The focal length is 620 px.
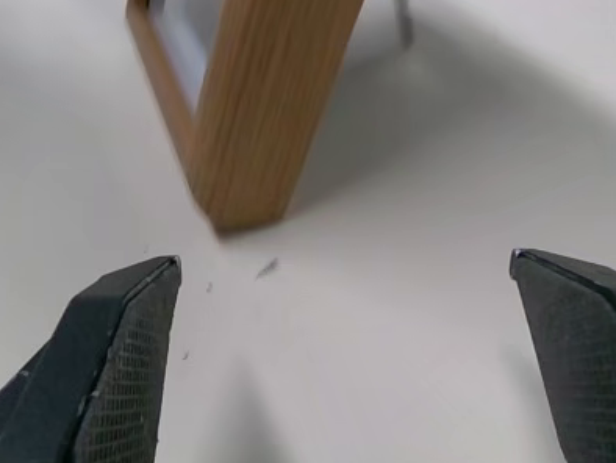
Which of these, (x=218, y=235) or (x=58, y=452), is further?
(x=218, y=235)

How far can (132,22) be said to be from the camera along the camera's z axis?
8.72 inches

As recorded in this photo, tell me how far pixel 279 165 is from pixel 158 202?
4.1 centimetres

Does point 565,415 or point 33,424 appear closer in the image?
point 33,424

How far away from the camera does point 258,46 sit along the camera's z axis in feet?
0.45

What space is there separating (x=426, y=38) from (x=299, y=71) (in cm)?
9.5

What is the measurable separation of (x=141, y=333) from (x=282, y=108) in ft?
0.27

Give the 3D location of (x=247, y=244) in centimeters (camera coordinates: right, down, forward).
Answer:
(-1.6, 0.4, 16.2)

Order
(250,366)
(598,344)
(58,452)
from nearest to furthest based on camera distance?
1. (58,452)
2. (598,344)
3. (250,366)

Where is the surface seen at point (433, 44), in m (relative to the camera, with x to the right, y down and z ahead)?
(0.045, -0.067, 0.218)

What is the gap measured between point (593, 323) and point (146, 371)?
0.06 m

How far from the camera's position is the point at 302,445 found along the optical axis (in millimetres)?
123

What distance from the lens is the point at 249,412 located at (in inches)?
5.05

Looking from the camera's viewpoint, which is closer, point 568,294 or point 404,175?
point 568,294

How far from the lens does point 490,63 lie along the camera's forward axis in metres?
0.21

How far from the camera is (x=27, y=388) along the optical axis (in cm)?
6.4

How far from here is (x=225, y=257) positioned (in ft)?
0.52

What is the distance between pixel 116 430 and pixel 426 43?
18.6cm

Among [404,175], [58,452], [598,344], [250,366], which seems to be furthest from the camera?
[404,175]

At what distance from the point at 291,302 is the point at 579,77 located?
12.7 centimetres

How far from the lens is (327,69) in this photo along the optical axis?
14.5 cm

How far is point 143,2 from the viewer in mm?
224

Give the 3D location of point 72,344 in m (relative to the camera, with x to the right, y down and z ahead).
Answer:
(-0.027, 0.013, 0.069)
